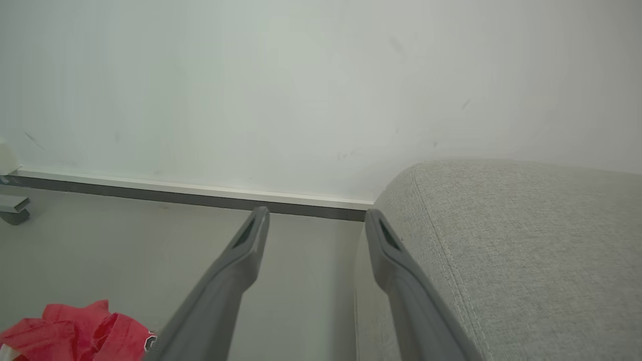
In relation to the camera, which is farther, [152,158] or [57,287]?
[152,158]

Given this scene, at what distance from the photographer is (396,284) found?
7.3 cm

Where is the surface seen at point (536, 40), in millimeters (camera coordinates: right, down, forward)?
(386, -282, 405)

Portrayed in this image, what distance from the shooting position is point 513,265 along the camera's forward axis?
176 mm

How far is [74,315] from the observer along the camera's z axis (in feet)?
0.947

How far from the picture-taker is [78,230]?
60.8 cm

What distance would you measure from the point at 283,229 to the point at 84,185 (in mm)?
608

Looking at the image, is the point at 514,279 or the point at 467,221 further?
the point at 467,221

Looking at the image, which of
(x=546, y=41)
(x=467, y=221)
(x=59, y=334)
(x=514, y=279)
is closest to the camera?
(x=514, y=279)

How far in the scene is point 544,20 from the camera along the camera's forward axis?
385 mm

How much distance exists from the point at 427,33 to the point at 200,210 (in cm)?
68.1

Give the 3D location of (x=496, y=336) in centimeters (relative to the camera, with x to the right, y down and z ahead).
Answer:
(11.2, 8.7, 14.8)

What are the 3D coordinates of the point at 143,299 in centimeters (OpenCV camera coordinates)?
(-35.6, 20.3, 48.6)

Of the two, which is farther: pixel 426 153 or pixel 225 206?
pixel 225 206

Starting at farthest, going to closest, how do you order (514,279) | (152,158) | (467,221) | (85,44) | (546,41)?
(152,158) > (85,44) > (546,41) > (467,221) > (514,279)

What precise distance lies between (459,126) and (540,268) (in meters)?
0.426

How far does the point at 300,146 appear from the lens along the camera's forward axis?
1.890ft

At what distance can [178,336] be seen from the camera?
0.184 feet

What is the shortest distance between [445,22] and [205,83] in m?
0.465

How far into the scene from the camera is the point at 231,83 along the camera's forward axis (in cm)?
49.9

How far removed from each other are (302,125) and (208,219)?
370 millimetres

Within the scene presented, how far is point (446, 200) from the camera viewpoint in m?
0.249

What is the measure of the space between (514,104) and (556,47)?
0.363ft
